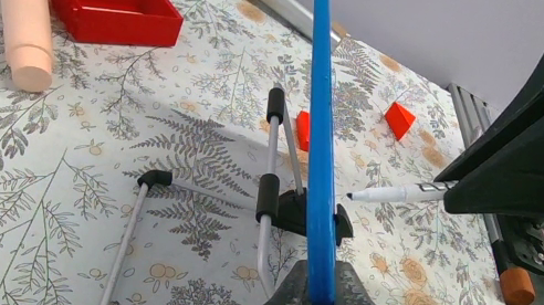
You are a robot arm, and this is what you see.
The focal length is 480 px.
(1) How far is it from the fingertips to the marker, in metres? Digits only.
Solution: 0.122
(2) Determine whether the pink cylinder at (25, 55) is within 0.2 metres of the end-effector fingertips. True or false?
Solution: False
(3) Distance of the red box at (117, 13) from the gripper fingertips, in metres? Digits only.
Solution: 0.373
